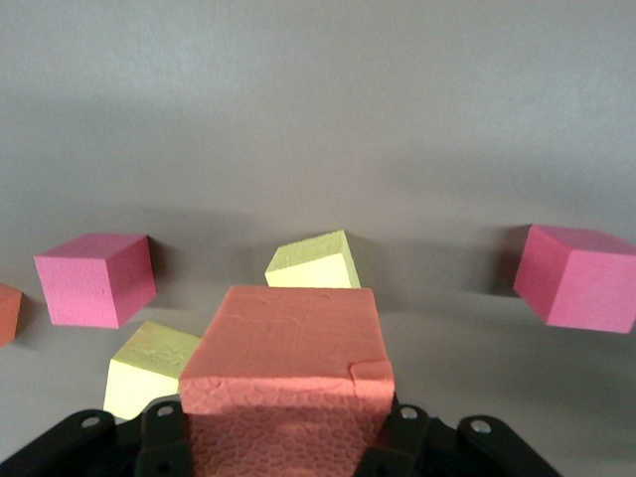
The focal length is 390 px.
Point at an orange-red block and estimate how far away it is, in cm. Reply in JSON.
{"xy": [285, 383], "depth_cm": 10.4}
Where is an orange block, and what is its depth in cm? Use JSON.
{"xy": [10, 297], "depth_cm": 36.5}
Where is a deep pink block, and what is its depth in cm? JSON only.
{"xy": [95, 277], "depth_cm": 29.3}
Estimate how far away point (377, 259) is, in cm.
33.4
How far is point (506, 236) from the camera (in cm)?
31.8
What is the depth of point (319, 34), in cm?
28.0
